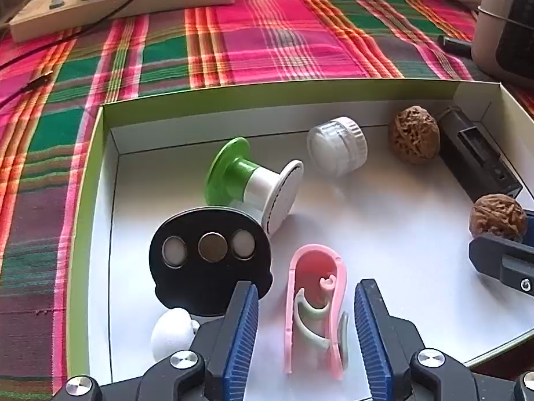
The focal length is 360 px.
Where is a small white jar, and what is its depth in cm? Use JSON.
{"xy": [337, 148], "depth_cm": 16.4}
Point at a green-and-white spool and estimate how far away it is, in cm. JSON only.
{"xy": [252, 183], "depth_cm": 14.1}
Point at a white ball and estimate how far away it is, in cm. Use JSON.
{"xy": [170, 336], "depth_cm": 10.1}
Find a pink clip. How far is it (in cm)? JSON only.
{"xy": [316, 316], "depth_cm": 12.2}
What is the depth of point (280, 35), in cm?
27.6
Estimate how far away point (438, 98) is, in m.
0.203
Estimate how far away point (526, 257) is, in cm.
12.4
